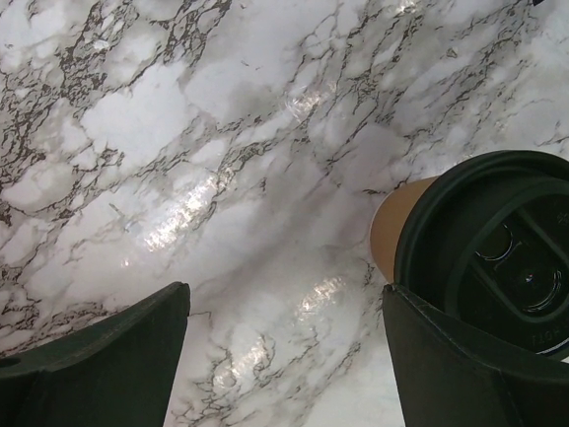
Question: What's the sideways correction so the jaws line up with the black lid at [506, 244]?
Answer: Right: 7.9 centimeters

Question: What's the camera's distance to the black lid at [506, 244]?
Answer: 13.5 centimeters

